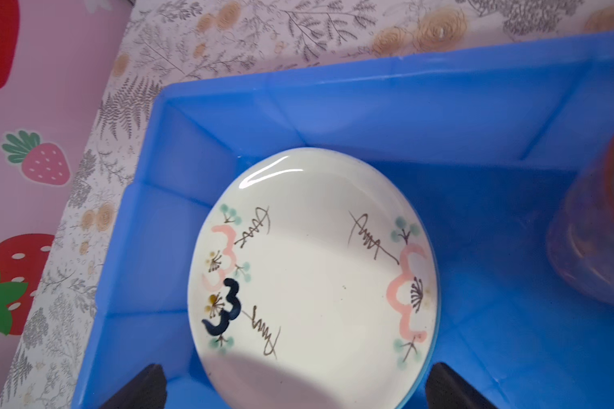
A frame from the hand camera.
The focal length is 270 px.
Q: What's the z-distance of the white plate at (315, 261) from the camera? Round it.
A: Maybe 21 cm.
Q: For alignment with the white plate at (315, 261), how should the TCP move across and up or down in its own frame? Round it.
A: To line the gripper up with the white plate at (315, 261) in its own frame, it should move 2 cm to the right and 3 cm down.
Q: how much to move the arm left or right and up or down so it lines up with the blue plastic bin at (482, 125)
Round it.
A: Adjust 11 cm to the right and 7 cm up.
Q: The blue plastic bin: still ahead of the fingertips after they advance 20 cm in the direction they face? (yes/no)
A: No.
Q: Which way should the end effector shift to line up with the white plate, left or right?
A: Right, I think.
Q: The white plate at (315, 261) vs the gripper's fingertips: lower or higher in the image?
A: The white plate at (315, 261) is higher in the image.
